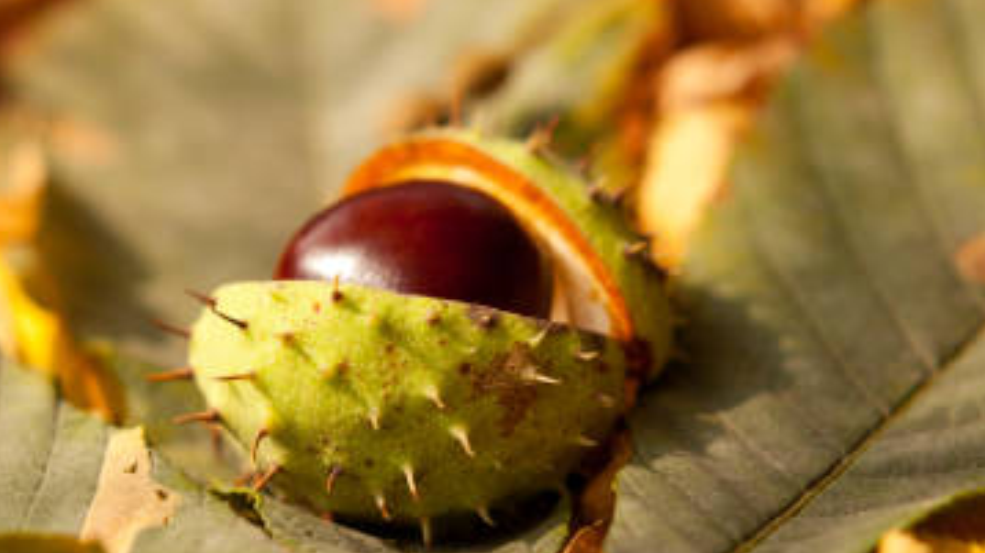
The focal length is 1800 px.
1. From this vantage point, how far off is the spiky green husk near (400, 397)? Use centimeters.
18.4cm
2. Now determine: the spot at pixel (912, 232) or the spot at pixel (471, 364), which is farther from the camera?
the spot at pixel (912, 232)
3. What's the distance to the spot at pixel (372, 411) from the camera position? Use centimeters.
18.3cm
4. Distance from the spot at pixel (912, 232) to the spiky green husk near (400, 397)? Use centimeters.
7.6cm
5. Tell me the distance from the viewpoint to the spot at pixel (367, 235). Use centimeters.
19.5cm
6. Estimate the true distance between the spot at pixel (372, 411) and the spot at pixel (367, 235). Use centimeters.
2.1cm
